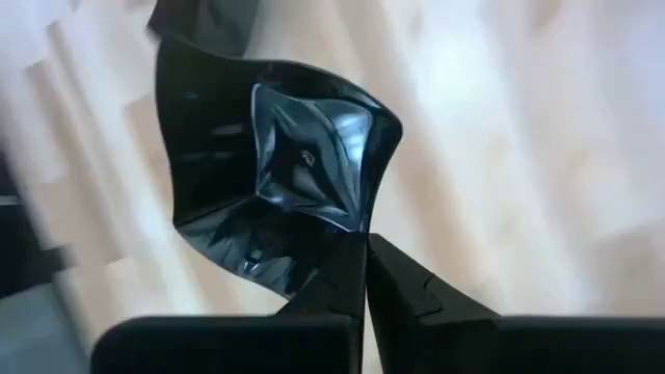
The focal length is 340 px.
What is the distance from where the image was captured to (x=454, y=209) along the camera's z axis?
29.4 centimetres

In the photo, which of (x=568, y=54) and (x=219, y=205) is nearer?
(x=219, y=205)

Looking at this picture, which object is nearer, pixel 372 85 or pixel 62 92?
pixel 372 85

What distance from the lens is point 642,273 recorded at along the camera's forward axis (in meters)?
0.277

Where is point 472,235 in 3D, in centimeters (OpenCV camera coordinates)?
(12.2, 4.1, 29.5)

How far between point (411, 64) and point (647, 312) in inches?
11.22

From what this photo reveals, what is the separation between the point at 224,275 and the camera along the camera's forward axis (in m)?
0.336

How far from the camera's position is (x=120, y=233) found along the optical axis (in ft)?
1.137

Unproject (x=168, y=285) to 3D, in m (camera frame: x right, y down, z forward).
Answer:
(-0.169, 0.100, 0.347)

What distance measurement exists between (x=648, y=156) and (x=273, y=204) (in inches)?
12.04

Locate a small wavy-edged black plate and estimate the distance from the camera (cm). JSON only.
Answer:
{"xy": [281, 178], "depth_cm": 12.8}

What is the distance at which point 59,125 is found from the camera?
1.123 feet

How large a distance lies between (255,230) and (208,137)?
4.0 centimetres

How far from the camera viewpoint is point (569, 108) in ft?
0.887

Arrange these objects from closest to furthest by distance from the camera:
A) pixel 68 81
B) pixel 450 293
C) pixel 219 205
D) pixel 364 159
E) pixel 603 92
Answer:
pixel 450 293 < pixel 364 159 < pixel 219 205 < pixel 603 92 < pixel 68 81

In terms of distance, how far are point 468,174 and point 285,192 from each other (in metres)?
0.209

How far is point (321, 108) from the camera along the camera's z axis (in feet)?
0.377

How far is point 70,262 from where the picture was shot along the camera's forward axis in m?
0.361
